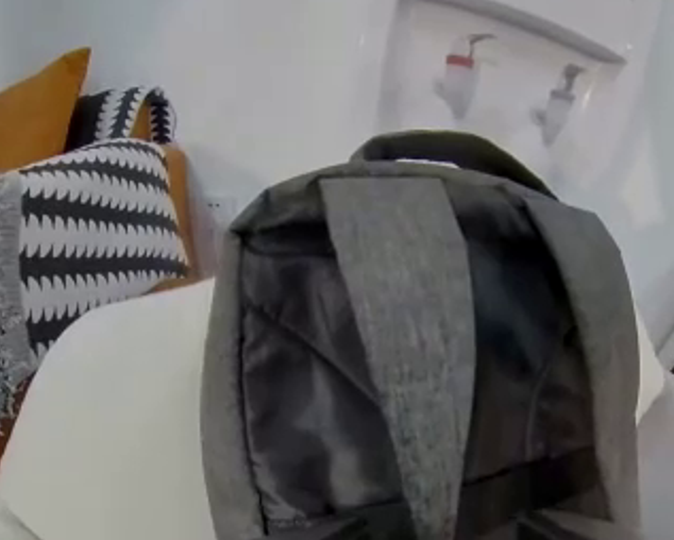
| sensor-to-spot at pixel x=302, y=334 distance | 162 millimetres |
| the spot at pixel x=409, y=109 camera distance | 321 millimetres |
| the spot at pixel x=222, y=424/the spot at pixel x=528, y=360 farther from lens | the spot at pixel x=528, y=360 |
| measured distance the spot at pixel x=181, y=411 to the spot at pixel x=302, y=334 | 120 millimetres |
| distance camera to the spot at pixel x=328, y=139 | 627 millimetres |
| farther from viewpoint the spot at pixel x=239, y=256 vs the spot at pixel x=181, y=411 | the spot at pixel x=181, y=411 |
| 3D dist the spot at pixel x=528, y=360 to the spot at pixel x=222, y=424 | 198 millimetres |
